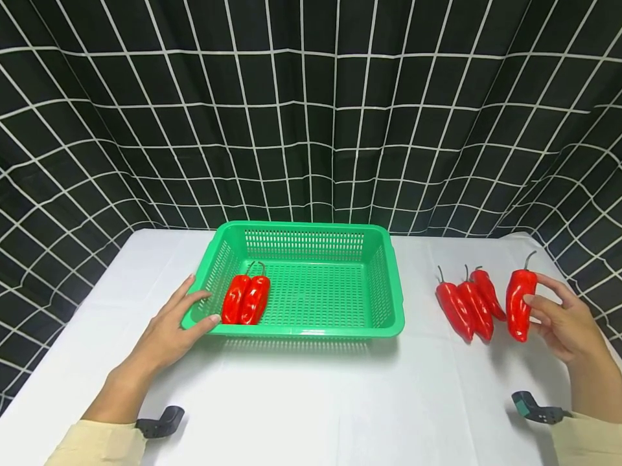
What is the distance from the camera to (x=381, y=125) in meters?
0.544

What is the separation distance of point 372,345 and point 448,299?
17.8 centimetres

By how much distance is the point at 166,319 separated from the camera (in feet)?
1.524

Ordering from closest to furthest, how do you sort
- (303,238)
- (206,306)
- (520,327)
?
(520,327), (206,306), (303,238)

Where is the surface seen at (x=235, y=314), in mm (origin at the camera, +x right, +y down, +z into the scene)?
(-135, 162, 564)

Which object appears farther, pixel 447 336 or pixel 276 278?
pixel 276 278

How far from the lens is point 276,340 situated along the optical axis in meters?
0.552

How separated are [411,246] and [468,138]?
287mm

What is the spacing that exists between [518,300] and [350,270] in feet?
1.047

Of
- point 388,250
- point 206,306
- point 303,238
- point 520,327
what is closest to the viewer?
point 520,327

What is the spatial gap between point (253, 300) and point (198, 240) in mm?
271

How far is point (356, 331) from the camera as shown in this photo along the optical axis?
0.474 metres

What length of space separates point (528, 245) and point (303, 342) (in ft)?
1.962

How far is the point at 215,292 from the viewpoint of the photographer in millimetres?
556

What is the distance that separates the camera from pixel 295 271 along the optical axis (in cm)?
66.2

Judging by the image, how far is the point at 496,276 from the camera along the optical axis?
64.5 centimetres

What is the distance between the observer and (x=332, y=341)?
0.544 meters

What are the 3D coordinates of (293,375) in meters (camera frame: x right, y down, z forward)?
(-0.029, 0.263, 0.517)

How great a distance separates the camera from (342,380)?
0.509 m

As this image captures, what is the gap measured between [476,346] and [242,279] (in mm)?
456

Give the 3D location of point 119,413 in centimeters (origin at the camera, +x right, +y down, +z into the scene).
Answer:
(-22.6, 23.8, 38.2)

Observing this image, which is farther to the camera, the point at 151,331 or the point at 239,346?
the point at 239,346
